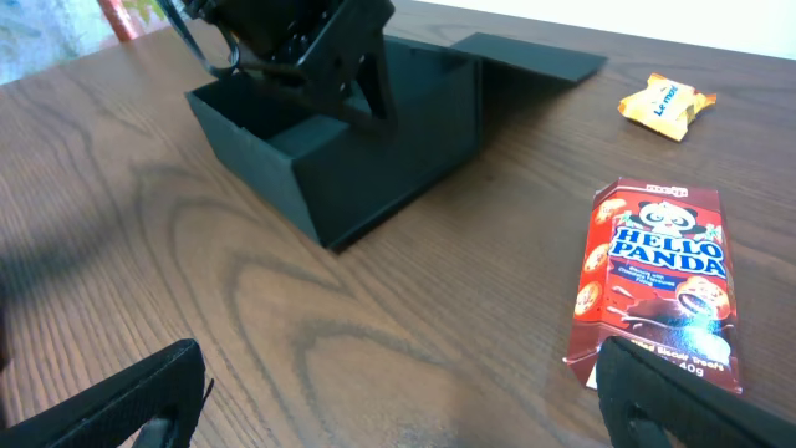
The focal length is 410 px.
Operator: Judging by the image, which way, down or up, should the yellow cracker packet go to reach the Hello Panda box at 656,298? Return JSON.
Robot: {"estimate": "down"}
Operator: The Hello Panda box at 656,298 right or left of gripper? Return JSON.
Robot: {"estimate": "right"}
Operator: Would a robot that picked up the Hello Panda box at 656,298 and carried it to the yellow cracker packet need to move it farther from the camera or closer to the camera? Return JSON.
Robot: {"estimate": "farther"}
